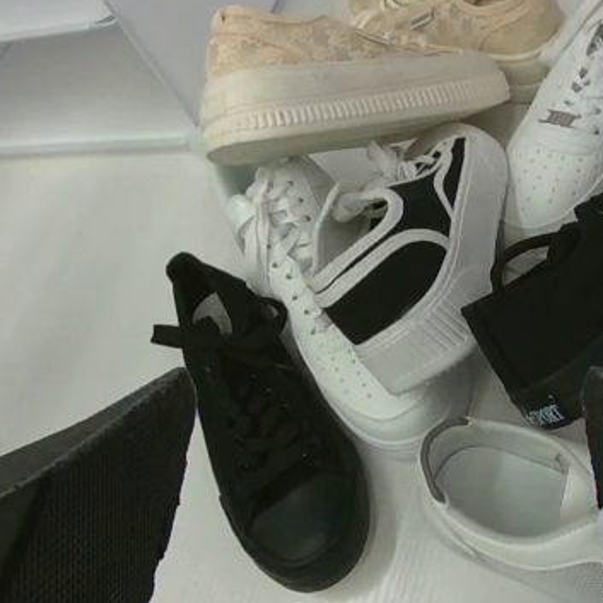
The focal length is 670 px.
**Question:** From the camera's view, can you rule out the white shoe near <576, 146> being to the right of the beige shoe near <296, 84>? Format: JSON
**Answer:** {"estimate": "no"}

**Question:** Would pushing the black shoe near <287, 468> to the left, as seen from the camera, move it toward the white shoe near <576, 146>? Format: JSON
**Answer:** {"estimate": "no"}

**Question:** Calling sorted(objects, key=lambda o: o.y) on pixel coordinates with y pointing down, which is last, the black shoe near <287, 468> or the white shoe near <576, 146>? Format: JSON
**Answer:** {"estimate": "the black shoe"}

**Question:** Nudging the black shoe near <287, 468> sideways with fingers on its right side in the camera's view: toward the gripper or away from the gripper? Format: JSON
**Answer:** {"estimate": "away from the gripper"}

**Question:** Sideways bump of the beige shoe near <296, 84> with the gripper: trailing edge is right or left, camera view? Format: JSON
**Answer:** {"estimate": "right"}

